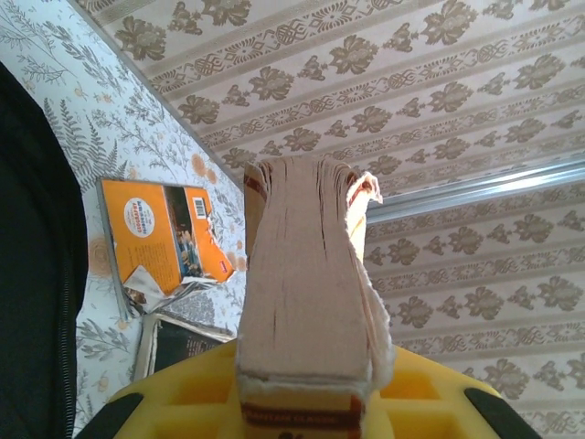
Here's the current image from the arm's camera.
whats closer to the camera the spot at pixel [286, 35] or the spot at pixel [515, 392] The spot at pixel [286, 35].
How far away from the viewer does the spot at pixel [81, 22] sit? 426 mm.
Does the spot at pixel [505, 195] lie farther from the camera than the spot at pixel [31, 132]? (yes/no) Yes.
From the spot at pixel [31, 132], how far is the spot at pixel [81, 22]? 275 mm.
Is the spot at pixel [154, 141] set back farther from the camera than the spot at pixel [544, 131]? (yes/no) No.
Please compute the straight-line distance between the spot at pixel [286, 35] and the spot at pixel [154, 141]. 242 mm.
